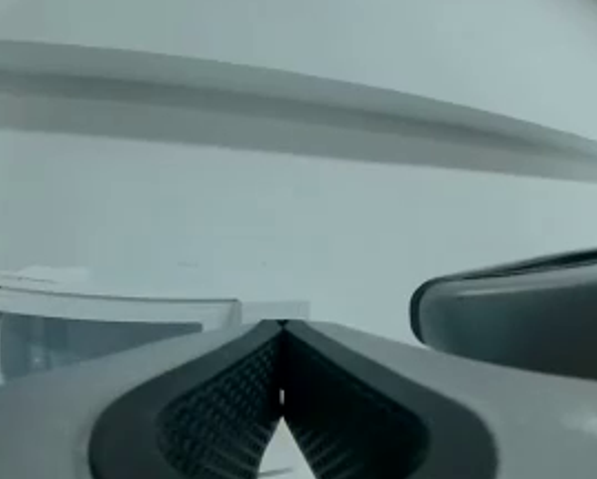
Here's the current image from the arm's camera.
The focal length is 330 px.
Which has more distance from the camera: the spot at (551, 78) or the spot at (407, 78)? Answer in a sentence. The spot at (551, 78) is the more distant one.
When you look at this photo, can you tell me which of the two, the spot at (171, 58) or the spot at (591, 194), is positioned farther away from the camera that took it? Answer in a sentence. The spot at (591, 194) is more distant.
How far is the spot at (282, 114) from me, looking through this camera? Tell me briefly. About 86.6 cm from the camera.
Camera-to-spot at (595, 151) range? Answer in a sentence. I'd say 141.8 cm.
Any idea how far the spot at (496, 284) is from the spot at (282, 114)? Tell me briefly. Best guess: 86.2 cm.
